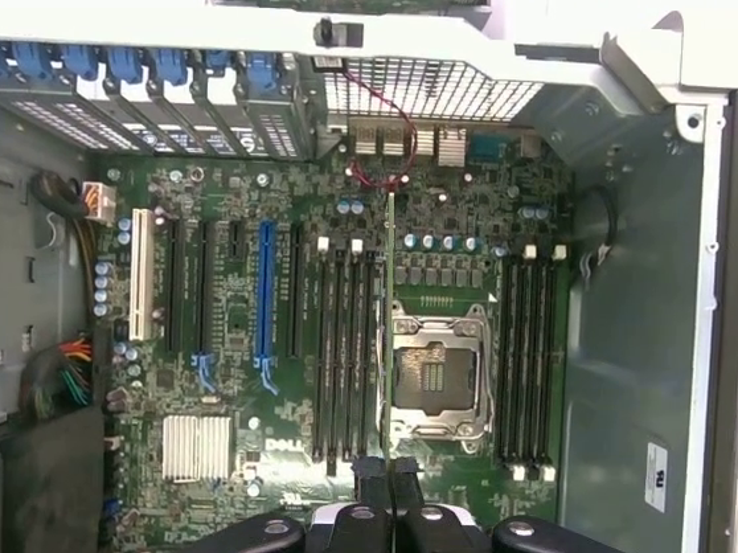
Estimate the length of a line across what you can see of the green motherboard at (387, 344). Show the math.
Physical size ≈ 30.6 cm
Edges: (113, 360), (565, 334)
Size in pixels = √((565 − 113)² + (360 − 334)²) = 453 px
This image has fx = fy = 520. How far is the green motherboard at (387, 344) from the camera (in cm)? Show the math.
Distance = focal length × physical size ÷ size in pixels = 520 × 30.6 ÷ 453 = 35.1 cm
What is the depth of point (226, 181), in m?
0.354
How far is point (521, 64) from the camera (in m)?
0.219
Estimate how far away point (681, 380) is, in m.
0.233
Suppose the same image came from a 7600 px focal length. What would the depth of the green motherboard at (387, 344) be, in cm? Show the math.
Distance = focal length × physical size ÷ size in pixels = 7600 × 30.6 ÷ 453 = 513.4 cm
